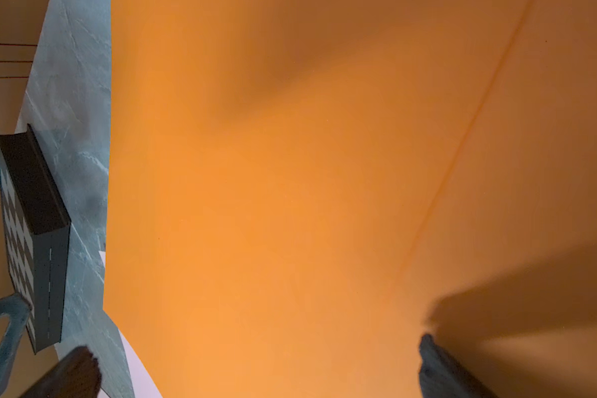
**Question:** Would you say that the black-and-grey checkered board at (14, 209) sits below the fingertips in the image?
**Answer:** no

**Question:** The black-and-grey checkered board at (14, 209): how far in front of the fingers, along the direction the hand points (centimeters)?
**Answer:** 28.4

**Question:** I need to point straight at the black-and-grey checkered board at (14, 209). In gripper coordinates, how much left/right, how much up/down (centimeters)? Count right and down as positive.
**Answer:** -29.8, 13.4

